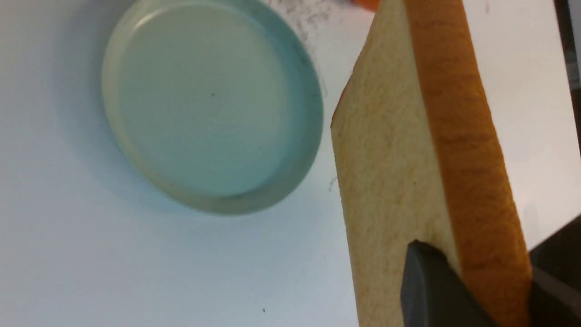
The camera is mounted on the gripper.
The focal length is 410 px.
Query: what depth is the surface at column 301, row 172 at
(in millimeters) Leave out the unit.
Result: 366
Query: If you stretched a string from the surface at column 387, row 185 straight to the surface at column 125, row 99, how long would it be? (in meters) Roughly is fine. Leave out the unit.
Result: 0.23
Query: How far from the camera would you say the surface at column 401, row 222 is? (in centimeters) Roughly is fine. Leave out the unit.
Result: 13
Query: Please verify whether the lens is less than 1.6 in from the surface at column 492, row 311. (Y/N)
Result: N
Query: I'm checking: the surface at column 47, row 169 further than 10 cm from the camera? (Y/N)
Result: Y
